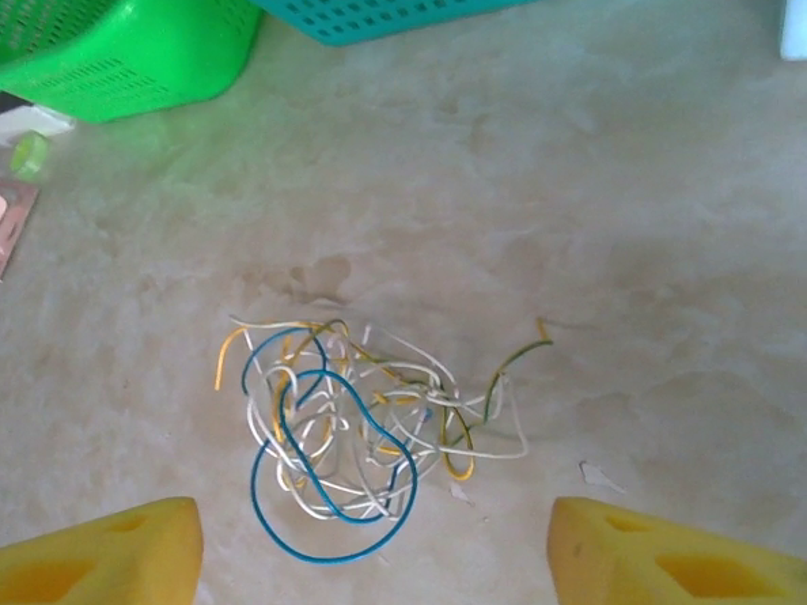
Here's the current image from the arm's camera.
In a list sorted by decreasing x-coordinate, would an object exactly at the image centre come before or after the green basket located at (93, 55)? Answer: Before.
Turning the picture 90 degrees clockwise into portrait, which half would hold the green basket located at (93, 55), the top or bottom? Answer: Top.
